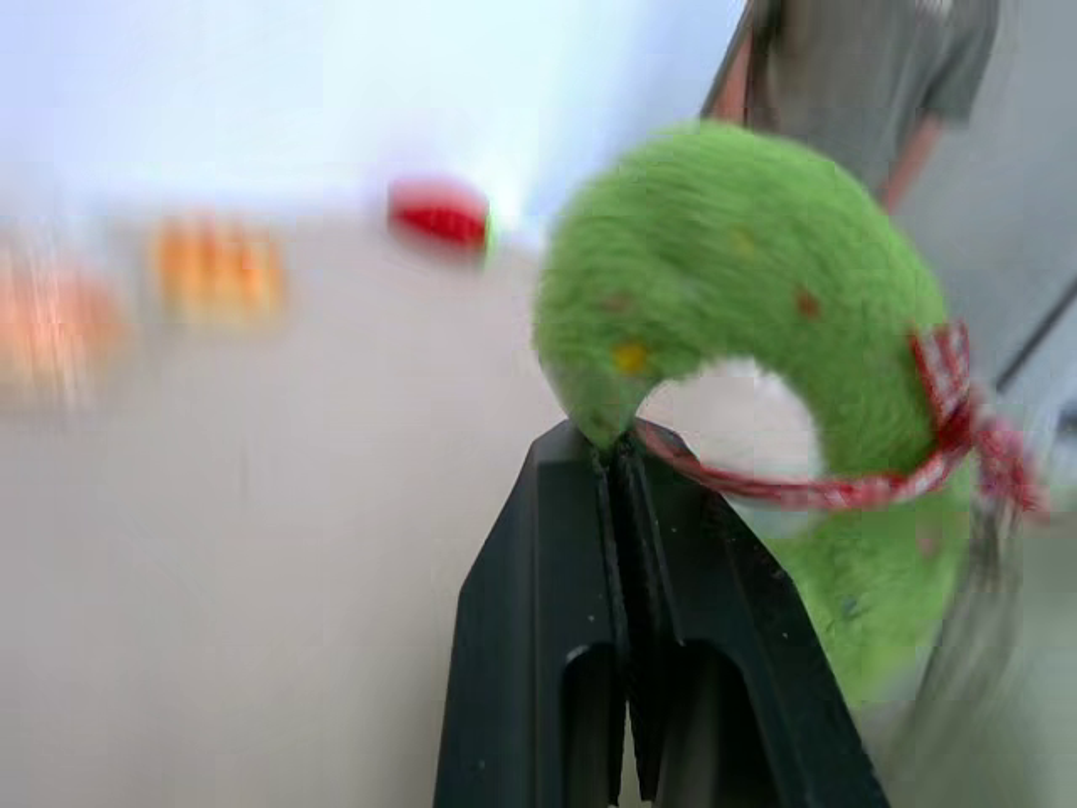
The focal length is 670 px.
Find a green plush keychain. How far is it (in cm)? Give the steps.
Pixel: (724, 248)
Edges: (693, 477), (918, 256)
Apparent span = √((918 − 693)² + (477 − 256)²) = 315 px
Actual span ≈ 3.6 cm
Distance = focal length × actual span ÷ apparent span = 670 × 3.6 ÷ 315 = 7.7 cm
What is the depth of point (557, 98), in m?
0.820
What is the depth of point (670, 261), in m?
0.071
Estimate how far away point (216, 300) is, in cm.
45.6
